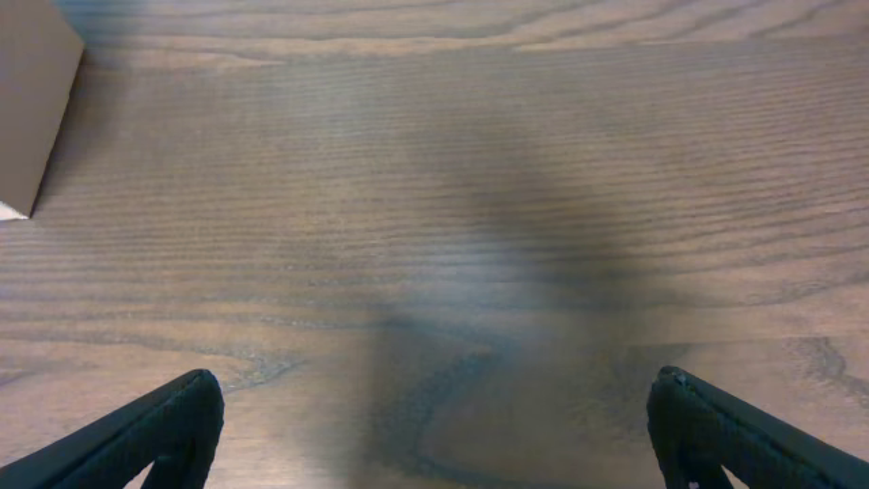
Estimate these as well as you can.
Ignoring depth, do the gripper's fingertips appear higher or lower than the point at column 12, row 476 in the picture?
The gripper's fingertips are higher in the picture.
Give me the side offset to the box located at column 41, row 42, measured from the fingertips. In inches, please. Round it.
Something like 8in to the left.
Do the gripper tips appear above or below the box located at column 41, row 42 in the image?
In the image, the gripper tips are below the box located at column 41, row 42.
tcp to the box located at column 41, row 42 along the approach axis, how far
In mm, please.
190mm forward.
